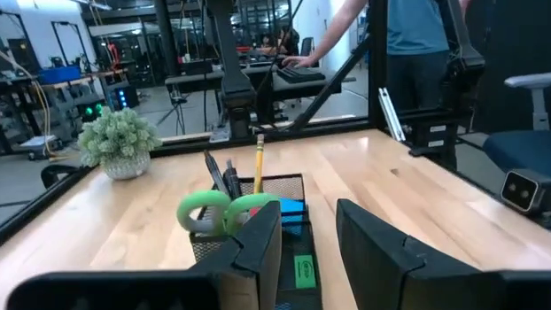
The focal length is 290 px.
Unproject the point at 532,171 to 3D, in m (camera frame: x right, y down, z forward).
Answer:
(0.336, 0.021, 0.364)

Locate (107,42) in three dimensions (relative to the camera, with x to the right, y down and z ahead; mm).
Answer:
(-2677, -1787, 4608)

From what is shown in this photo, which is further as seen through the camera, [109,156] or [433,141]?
[433,141]

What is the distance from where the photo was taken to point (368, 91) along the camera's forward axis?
0.743 meters

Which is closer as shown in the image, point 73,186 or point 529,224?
point 529,224

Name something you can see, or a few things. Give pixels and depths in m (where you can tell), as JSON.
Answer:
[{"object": "green-handled scissors", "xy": [217, 212]}, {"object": "small green eraser", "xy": [302, 270], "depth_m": 0.304}, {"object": "table", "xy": [367, 187], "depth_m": 0.477}]

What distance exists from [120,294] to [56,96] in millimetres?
5176

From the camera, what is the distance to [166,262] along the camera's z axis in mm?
352

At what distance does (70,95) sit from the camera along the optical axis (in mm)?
4356

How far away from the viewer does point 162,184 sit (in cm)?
56.9

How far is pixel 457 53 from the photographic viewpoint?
0.720 m

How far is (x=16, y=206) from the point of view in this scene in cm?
237.1

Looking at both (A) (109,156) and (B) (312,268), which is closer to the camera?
(B) (312,268)

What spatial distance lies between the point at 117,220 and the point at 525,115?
94.36 inches

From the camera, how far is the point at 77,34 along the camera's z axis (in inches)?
180.64

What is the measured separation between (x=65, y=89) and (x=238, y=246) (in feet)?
17.717

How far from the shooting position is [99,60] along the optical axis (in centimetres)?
463.1

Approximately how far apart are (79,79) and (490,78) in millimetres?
5180
